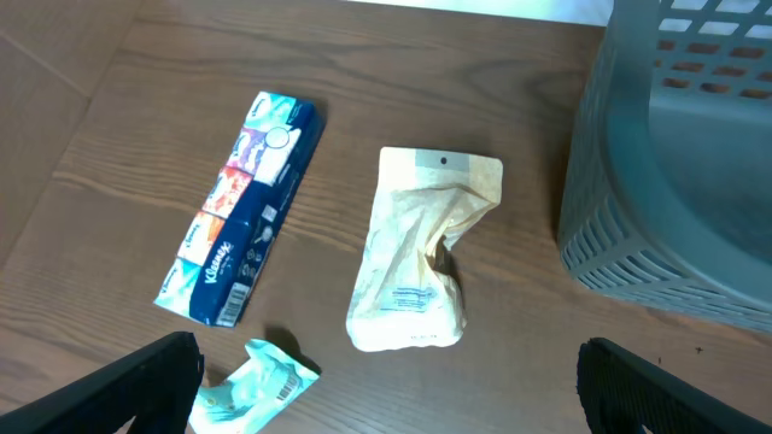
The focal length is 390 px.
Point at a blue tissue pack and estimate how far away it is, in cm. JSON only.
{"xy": [241, 223], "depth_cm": 41.2}
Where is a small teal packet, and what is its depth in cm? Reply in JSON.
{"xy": [257, 380], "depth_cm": 38.5}
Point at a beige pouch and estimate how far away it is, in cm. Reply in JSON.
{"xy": [420, 246], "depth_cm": 38.8}
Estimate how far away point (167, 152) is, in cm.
52.4
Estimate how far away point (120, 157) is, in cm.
53.1
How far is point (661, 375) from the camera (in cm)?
7.1
